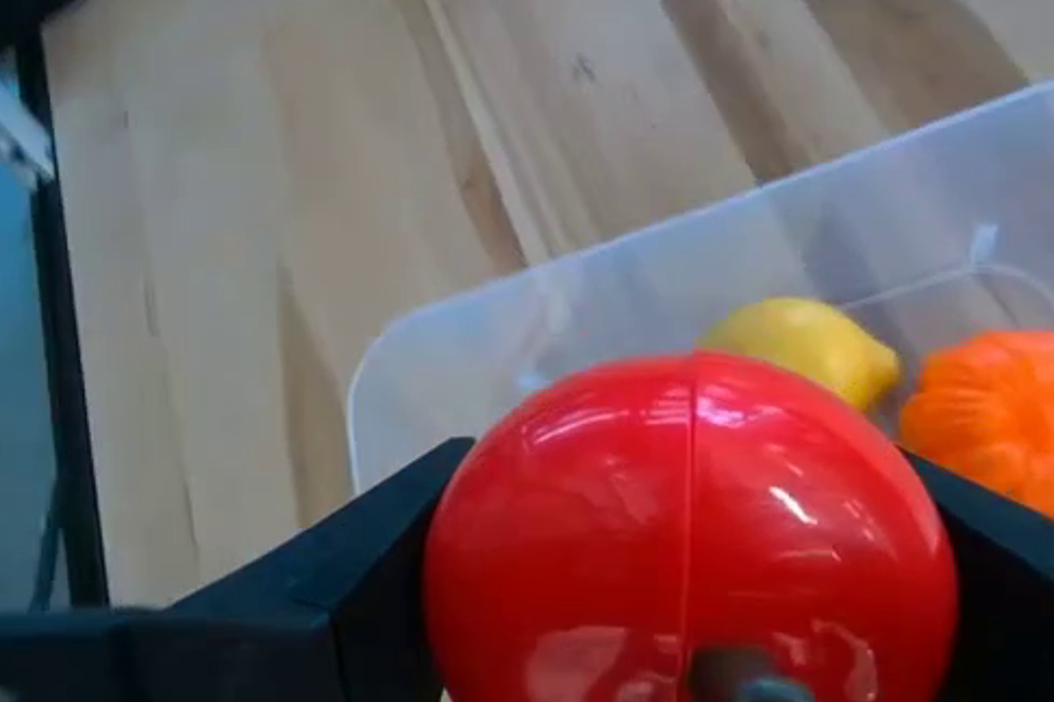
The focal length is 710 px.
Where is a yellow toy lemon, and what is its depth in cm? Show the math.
Position in the image: (807, 351)
Endpoints: (730, 312), (898, 378)
Apparent size = sqrt((898 - 730)^2 + (378 - 312)^2) = 180 px
True size: about 4.9 cm
Depth = focal length * true size / apparent size = 710 * 4.9 / 180 = 19.3 cm
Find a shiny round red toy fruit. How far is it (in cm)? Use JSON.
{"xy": [692, 546], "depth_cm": 6.7}
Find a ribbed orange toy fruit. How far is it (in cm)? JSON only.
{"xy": [1024, 420], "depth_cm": 16.0}
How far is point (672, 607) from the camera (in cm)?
6.7
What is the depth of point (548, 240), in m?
0.261
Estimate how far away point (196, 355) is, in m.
0.314
